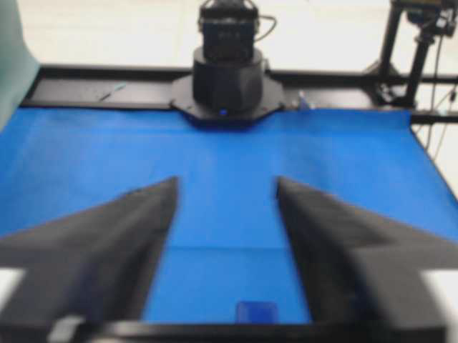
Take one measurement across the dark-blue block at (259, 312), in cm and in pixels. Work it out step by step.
Actual size ≈ 3.5 cm
Endpoints: (236, 312), (277, 312)
Size in pixels = 277 - 236 = 41 px
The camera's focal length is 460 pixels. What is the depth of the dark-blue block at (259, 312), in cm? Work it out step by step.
Distance = focal length × actual size / size in pixels = 460 × 3.5 / 41 = 39.3 cm
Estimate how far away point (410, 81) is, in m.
0.843
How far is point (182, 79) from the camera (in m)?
0.838
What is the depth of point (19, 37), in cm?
82.6
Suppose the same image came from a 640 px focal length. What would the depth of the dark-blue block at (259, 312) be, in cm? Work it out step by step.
Distance = focal length × actual size / size in pixels = 640 × 3.5 / 41 = 54.6 cm
